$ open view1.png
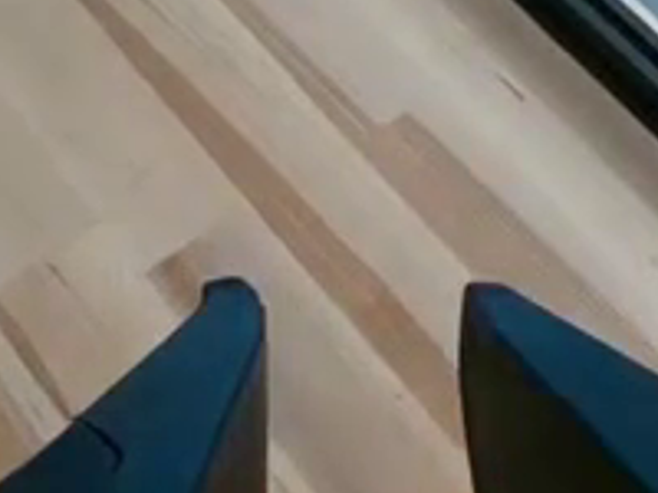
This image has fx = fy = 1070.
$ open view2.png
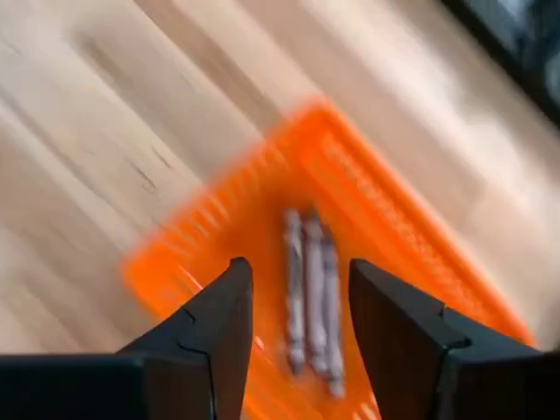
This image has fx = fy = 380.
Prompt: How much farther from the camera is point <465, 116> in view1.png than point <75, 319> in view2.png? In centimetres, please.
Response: 20cm

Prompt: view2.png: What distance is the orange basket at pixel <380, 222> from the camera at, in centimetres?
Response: 19cm

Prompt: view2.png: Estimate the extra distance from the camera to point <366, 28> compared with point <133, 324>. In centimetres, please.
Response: 3cm

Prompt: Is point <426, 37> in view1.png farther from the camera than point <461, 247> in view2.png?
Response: Yes

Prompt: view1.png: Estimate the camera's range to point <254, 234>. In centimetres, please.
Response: 36cm

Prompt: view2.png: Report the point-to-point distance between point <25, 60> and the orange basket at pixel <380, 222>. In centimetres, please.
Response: 21cm

